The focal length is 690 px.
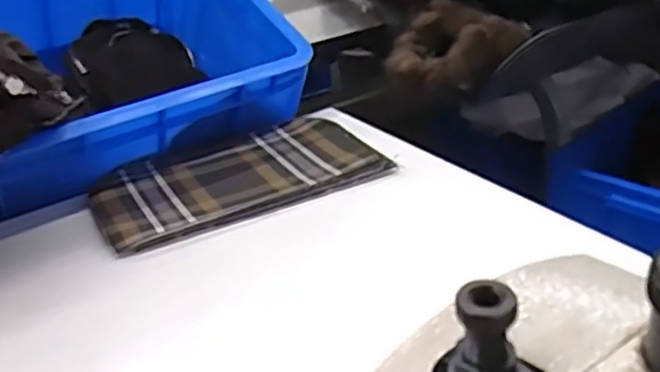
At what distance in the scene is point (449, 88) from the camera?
1.007 meters

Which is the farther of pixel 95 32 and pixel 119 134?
pixel 95 32

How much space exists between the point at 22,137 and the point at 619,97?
118.3 centimetres

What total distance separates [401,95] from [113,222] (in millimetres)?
536

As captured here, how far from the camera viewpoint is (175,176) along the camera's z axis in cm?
66.0

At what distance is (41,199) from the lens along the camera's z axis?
2.102ft

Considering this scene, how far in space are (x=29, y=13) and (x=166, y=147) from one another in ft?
1.106

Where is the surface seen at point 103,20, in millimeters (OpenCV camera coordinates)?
(-310, -227, 944)

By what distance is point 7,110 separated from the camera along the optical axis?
529mm

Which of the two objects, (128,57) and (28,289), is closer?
(28,289)

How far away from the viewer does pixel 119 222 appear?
58.7cm

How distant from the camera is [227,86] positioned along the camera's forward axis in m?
0.695

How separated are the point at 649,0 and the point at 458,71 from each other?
13.46 inches

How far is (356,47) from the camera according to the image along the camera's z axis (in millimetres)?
1142

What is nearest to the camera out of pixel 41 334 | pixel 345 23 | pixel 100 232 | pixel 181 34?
pixel 41 334

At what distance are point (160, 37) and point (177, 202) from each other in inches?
15.80

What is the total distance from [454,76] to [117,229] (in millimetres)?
589

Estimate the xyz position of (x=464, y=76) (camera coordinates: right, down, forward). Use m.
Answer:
(0.196, -0.160, 1.001)

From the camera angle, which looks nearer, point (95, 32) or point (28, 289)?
point (28, 289)

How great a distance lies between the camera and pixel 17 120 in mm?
555

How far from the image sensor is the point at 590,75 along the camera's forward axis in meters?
1.496

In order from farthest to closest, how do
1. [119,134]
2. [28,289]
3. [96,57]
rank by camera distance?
[96,57], [119,134], [28,289]

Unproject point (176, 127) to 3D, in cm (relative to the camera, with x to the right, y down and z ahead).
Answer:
(-15.6, -6.0, 70.2)
